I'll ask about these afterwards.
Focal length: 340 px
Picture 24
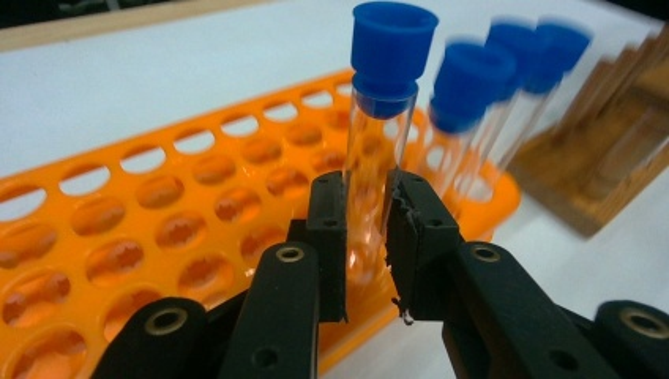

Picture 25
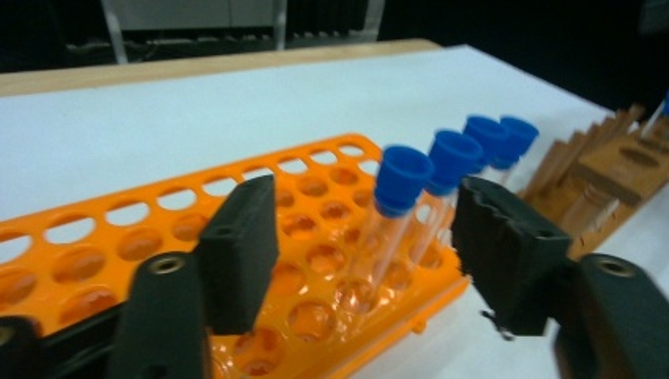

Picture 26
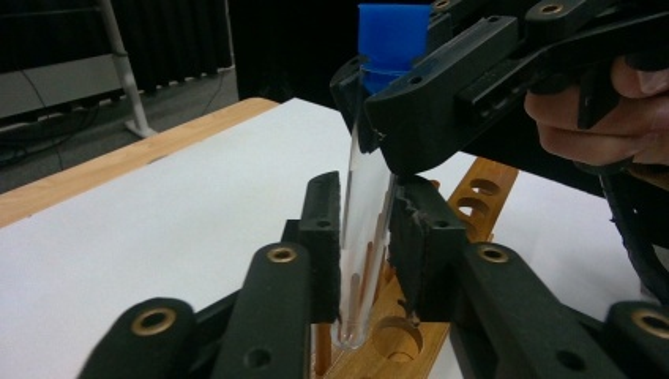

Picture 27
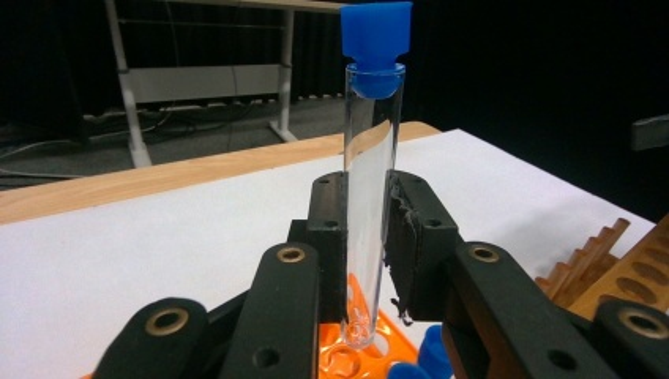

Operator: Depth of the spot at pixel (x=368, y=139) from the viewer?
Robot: 7.5 cm
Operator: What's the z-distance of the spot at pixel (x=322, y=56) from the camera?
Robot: 240.2 cm
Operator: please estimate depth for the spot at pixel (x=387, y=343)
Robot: 20.7 cm
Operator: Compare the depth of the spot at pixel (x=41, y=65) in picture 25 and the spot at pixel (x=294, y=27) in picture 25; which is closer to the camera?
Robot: the spot at pixel (x=41, y=65) in picture 25
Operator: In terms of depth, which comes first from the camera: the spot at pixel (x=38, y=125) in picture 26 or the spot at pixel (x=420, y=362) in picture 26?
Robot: the spot at pixel (x=420, y=362) in picture 26
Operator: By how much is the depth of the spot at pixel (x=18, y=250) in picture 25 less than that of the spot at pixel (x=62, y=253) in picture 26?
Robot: 10.5 cm
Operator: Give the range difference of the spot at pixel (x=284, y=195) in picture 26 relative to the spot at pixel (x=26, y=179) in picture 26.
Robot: -101.9 cm
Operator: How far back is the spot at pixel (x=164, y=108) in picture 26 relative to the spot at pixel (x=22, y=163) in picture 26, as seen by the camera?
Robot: 51.9 cm
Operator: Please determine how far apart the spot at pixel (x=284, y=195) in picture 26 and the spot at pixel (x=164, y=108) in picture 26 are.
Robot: 193.8 cm
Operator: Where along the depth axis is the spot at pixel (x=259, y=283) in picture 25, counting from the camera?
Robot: 8.5 cm
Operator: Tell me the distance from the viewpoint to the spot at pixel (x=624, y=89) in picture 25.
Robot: 81.7 cm
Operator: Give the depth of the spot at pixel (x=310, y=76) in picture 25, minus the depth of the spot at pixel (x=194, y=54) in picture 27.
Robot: -140.9 cm
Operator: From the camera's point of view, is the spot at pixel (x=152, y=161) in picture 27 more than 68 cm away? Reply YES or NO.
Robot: YES
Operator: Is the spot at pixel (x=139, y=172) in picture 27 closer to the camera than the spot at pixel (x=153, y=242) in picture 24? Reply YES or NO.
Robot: NO
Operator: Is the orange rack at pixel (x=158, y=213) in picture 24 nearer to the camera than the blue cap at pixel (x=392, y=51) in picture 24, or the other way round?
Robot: the blue cap
